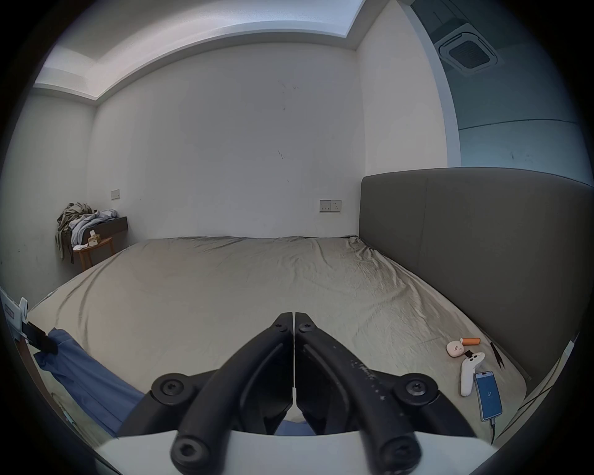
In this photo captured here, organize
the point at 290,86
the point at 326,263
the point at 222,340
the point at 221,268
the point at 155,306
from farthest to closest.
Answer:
the point at 290,86, the point at 326,263, the point at 221,268, the point at 155,306, the point at 222,340

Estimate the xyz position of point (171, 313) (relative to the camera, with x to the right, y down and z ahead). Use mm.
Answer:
(-419, 252, 454)

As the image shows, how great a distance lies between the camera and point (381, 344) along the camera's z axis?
37.0 centimetres

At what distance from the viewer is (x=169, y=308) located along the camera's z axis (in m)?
0.473

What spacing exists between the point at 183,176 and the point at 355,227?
1.495 m

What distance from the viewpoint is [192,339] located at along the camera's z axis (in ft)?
1.216

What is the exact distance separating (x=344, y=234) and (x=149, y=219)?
1780 mm

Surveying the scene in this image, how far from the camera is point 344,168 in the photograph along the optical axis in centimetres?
128.0

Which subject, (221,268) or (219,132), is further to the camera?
(219,132)

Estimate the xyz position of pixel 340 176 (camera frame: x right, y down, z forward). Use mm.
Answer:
(338, -479, 1294)

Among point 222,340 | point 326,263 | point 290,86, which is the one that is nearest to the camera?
point 222,340

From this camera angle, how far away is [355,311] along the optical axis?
1.709ft

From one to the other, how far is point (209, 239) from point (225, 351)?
1.104 m

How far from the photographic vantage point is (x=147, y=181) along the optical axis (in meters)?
1.159

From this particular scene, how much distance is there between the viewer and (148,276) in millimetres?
656

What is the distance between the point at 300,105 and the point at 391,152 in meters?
0.789

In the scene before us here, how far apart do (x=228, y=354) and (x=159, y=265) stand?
0.760 metres

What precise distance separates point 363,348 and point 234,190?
128.6 cm

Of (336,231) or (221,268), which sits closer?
(221,268)

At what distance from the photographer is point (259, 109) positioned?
111.1 centimetres

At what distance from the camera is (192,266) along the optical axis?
815mm

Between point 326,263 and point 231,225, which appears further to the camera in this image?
point 231,225

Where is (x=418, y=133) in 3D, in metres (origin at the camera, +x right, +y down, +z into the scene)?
(0.605, -0.522, 0.636)
